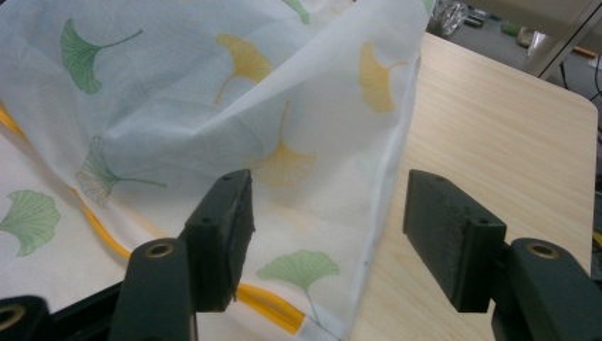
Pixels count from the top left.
More than 100 mm between the camera and the spot at column 430, row 277?
yes
More than 100 mm between the camera and the spot at column 318, row 290?
yes
More than 540 mm between the camera and the spot at column 30, row 26?
no
More than 100 mm between the camera and the spot at column 290, row 236?
yes
More than 90 mm between the camera and the spot at column 429, row 307?
yes
More than 100 mm between the camera and the spot at column 344, row 159?
yes
